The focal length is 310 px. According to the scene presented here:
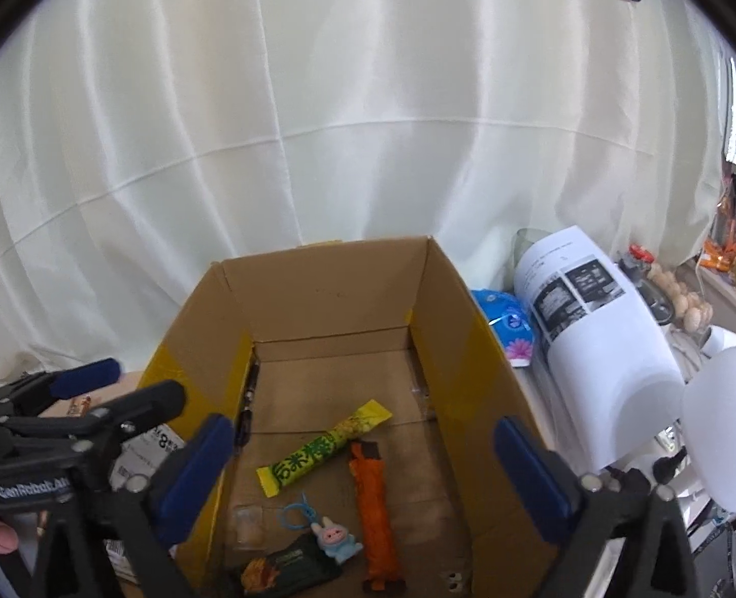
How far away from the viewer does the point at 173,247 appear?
1.085 feet

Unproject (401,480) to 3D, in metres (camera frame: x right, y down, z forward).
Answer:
(0.032, 0.171, 0.258)

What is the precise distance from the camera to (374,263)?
13.25 inches

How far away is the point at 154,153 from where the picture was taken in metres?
0.27

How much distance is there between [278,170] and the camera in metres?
0.28

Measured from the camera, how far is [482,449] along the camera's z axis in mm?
182

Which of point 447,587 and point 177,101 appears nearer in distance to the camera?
point 447,587

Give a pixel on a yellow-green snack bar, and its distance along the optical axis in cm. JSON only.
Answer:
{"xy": [322, 449], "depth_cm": 27.3}

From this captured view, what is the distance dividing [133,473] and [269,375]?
0.827 ft

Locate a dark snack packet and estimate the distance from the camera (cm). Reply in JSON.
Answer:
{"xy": [281, 569], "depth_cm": 17.1}

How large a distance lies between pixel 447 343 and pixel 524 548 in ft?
0.59

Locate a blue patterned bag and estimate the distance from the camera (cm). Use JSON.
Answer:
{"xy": [509, 321], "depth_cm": 36.0}

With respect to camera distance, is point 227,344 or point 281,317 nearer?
point 227,344

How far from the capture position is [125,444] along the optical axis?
0.14 metres

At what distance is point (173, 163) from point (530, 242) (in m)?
0.47

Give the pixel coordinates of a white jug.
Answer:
(733,428)

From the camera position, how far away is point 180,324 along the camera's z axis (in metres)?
0.24

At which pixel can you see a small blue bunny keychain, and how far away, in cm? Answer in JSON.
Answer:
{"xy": [334, 540], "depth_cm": 19.1}

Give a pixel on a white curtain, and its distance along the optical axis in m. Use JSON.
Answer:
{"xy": [312, 133], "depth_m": 0.304}

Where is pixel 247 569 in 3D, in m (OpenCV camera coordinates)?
(-0.099, 0.219, 0.168)

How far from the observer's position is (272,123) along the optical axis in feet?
0.82

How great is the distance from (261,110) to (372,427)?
33.4cm

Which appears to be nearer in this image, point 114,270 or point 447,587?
point 447,587
